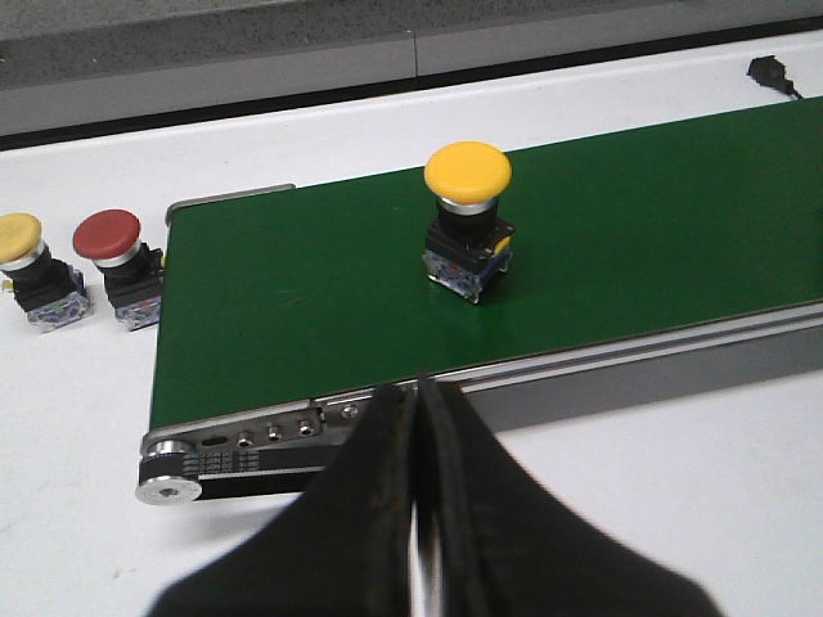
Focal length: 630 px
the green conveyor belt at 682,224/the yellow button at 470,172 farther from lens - the green conveyor belt
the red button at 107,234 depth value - 368 millimetres
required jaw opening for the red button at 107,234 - 36 millimetres
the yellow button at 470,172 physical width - 36 millimetres
